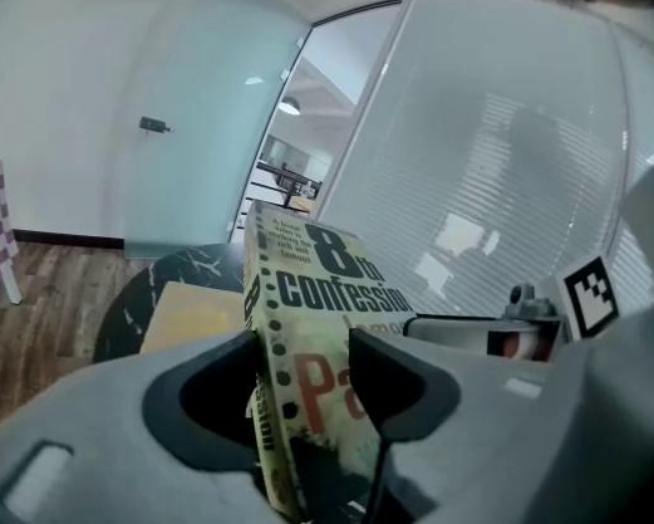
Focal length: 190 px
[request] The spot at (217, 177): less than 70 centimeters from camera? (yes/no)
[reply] No.
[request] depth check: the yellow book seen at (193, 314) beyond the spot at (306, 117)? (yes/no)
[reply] No.
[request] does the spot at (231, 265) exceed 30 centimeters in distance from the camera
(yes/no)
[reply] Yes.
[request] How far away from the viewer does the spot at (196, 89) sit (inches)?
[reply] Maybe 29.6 inches.
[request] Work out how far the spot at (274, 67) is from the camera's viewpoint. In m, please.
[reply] I'd say 0.973 meters.
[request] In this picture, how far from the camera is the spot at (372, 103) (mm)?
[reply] The camera is 703 millimeters from the spot at (372, 103).
